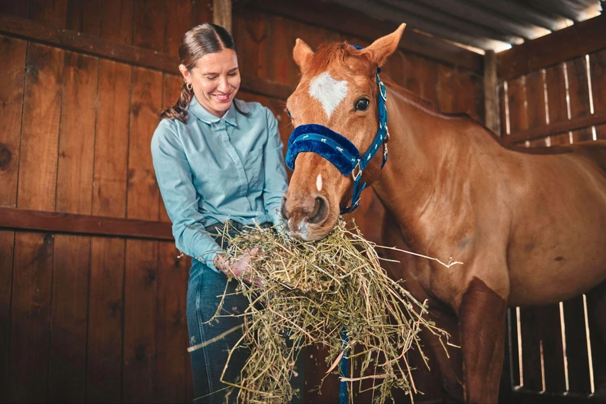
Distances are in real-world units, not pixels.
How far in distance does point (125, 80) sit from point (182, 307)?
1358mm

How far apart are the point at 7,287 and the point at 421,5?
317 centimetres

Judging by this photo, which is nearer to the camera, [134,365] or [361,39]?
[134,365]

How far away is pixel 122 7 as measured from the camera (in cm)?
321

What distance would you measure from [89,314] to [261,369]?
1.78m

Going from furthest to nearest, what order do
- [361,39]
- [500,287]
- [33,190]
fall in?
1. [361,39]
2. [33,190]
3. [500,287]

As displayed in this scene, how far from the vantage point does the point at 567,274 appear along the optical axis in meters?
2.81

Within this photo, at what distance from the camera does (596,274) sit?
2943 mm

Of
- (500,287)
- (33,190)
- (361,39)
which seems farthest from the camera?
(361,39)

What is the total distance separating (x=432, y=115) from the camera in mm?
2594

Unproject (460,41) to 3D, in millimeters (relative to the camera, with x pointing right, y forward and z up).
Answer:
(1305, 4555, 1328)

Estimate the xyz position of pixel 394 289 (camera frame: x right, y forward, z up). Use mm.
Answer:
(279, 1671, -264)

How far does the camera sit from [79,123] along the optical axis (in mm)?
2990

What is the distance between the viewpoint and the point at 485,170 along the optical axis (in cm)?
259

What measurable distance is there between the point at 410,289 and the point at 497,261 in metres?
0.41

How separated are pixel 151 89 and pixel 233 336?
6.66 feet

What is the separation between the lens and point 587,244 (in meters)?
2.81

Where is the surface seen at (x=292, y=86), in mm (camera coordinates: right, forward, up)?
(-70, 3709, 777)

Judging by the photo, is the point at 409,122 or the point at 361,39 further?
the point at 361,39

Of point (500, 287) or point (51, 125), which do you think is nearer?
point (500, 287)

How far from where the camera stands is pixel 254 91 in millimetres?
3570

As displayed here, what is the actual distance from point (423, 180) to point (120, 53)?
1.87m

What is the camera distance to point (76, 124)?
117 inches
